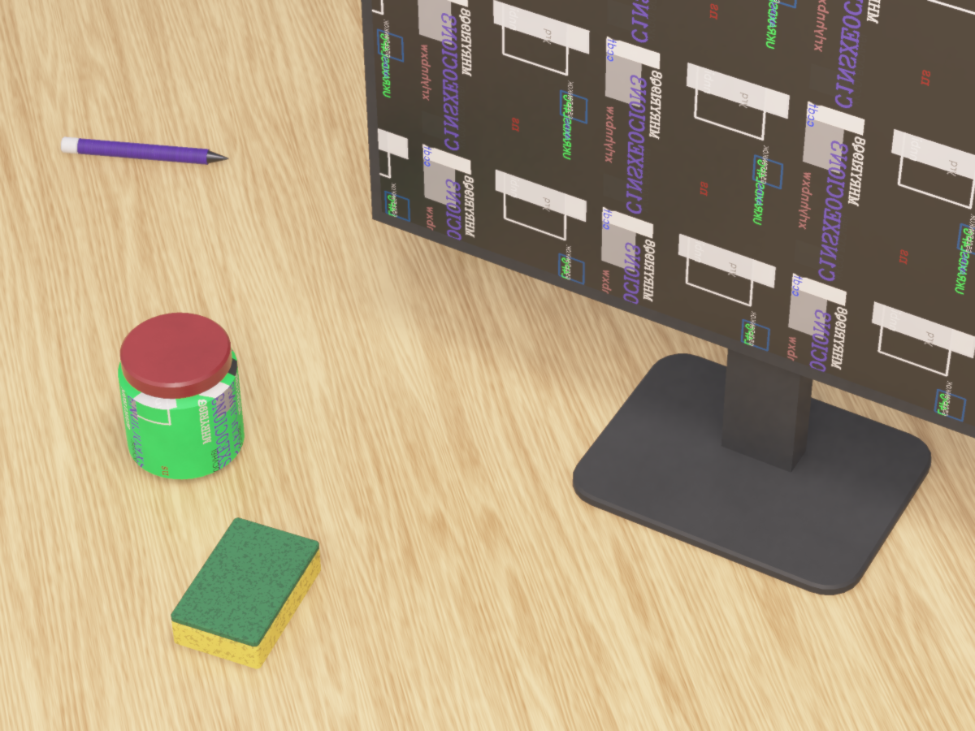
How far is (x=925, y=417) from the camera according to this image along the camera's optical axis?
1.810m

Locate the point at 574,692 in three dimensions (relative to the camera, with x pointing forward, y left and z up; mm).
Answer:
(1791, -58, -216)

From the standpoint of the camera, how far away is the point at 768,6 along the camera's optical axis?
1664mm

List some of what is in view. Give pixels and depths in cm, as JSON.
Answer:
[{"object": "jar", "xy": [180, 395], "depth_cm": 188.1}, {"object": "sponge", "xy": [246, 593], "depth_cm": 181.9}]

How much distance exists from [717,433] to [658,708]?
0.253 metres

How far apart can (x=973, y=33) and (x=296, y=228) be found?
70.3 centimetres

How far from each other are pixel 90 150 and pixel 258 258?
192 mm

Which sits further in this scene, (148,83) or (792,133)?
(148,83)

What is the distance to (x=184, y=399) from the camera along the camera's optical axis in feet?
6.185

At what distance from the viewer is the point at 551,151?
1.835 m

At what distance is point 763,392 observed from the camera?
188.9 cm

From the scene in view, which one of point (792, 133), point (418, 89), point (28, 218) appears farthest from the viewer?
point (28, 218)

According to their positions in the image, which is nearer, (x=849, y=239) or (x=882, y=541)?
(x=849, y=239)

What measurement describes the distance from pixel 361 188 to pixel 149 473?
0.351 m

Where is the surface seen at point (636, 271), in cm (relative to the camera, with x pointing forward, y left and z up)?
(186.4, -10.2, 6.4)

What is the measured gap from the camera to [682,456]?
193.7 centimetres

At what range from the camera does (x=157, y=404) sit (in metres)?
1.886

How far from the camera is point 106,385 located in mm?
2012
